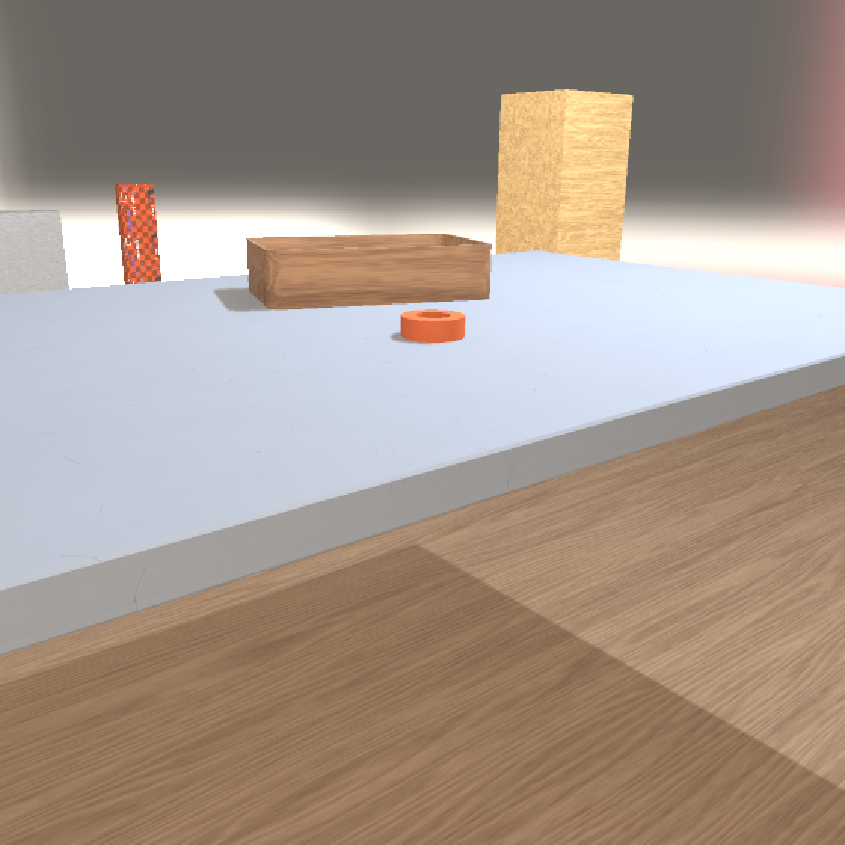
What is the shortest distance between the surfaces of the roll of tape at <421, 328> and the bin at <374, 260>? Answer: 14.5 cm
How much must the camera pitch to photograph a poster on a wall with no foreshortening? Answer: 18 deg
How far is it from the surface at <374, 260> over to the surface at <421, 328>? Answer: 20.0 cm
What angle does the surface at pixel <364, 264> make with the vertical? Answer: 0 deg
